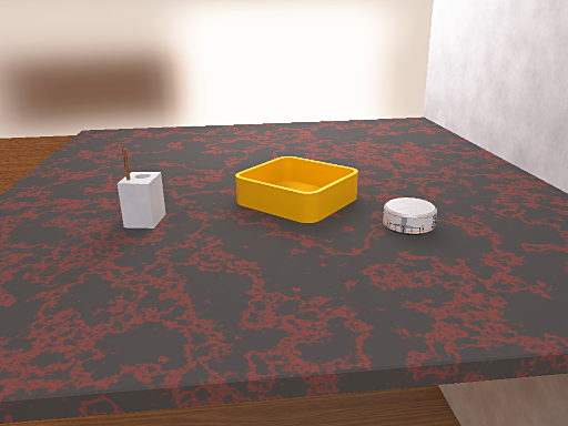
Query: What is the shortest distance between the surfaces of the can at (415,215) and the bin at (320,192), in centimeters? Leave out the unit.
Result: 8.9
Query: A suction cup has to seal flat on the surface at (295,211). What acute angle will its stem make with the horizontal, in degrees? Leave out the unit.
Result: 0
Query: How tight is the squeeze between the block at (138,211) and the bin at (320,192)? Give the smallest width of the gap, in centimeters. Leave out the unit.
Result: 13.4
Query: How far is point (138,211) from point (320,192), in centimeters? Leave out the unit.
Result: 30.5
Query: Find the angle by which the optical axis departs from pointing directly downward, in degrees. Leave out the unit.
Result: 68
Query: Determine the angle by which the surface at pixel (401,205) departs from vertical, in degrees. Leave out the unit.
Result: 90
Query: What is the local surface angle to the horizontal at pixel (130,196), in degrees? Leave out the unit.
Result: 90
